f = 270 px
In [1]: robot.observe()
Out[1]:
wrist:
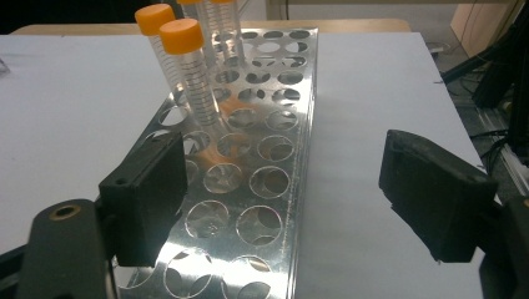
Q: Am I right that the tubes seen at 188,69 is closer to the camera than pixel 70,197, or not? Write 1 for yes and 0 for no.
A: 1
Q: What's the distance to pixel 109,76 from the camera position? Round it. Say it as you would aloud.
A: Fifteen inches
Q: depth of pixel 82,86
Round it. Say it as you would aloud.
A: Fourteen inches
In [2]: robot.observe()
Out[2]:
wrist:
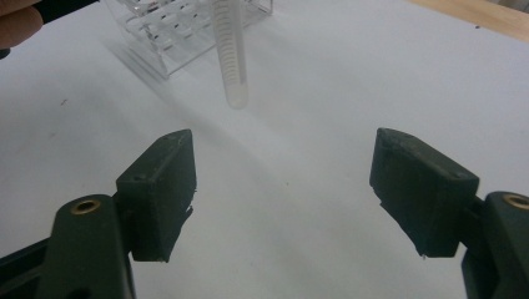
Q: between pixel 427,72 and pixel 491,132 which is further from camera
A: Pixel 427,72
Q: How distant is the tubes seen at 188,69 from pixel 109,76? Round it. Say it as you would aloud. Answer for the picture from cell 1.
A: Twelve inches
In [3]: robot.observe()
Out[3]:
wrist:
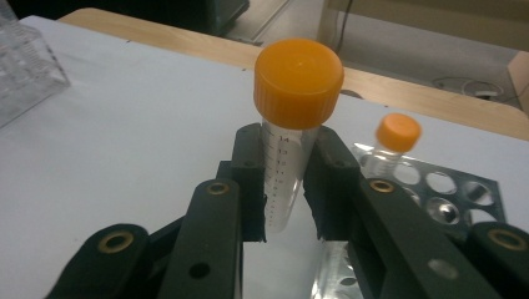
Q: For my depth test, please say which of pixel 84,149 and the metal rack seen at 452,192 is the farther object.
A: Pixel 84,149
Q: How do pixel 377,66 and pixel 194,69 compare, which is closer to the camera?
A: Pixel 194,69
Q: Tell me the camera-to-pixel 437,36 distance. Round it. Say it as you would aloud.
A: Seventy-seven inches
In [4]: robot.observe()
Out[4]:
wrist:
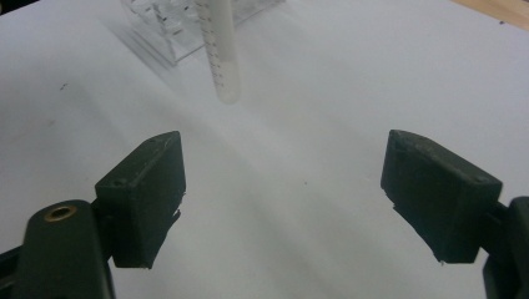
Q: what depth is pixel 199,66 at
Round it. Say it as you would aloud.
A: Ten inches
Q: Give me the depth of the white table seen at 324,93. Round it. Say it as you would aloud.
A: Nine inches
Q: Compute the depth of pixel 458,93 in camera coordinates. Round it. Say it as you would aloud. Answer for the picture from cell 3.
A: Sixty inches
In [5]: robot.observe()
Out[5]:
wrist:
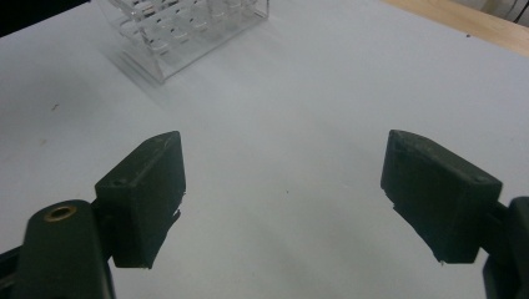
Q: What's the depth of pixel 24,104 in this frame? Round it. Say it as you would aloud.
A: Ten inches
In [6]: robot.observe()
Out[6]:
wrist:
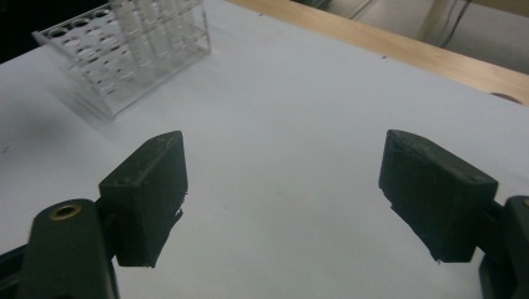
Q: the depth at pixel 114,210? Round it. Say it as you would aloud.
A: Three inches
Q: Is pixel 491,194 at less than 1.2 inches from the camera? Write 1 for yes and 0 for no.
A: 0
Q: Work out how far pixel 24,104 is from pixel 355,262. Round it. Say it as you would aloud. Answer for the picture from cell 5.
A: Thirteen inches
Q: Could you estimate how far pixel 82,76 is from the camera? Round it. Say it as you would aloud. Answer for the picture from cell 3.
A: Fourteen inches
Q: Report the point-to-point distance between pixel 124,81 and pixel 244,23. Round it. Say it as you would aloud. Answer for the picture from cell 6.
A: Eight inches
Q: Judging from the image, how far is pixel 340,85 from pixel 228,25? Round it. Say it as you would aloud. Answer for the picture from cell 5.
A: Six inches
